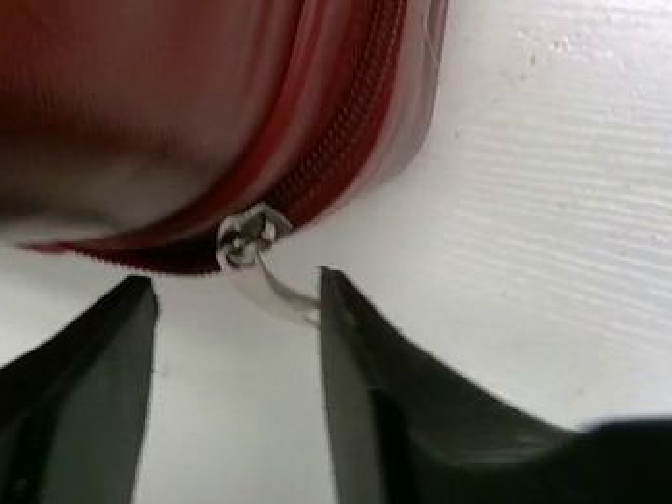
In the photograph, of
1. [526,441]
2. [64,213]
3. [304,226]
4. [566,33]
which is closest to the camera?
[526,441]

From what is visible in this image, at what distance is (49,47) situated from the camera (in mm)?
70

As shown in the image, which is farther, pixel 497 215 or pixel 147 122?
pixel 497 215

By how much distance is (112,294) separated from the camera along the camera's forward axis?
12.7 cm

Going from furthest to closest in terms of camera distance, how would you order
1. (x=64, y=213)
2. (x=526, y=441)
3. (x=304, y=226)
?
(x=304, y=226), (x=64, y=213), (x=526, y=441)

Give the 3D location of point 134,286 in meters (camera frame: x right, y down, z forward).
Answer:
(-0.036, 0.006, 0.133)

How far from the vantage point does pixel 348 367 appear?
0.323ft

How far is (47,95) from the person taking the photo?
0.072m

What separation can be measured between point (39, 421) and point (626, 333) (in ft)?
0.680

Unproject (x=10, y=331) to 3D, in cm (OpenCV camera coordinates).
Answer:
(-13.4, 3.3, 30.6)

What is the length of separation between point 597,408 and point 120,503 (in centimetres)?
18.1

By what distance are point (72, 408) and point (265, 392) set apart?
0.199 m

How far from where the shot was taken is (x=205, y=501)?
0.293 m

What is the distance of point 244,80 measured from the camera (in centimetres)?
10.7

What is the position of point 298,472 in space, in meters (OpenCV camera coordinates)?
(-0.014, 0.079, 0.281)

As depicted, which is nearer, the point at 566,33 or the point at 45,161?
the point at 45,161

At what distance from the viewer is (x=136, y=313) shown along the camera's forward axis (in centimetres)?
12.1

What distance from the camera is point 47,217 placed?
9.0 centimetres

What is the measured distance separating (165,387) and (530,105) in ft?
0.545

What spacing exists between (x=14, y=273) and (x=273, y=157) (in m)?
0.215

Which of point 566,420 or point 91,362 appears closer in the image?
point 91,362

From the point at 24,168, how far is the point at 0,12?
18mm

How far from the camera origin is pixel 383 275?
0.263m
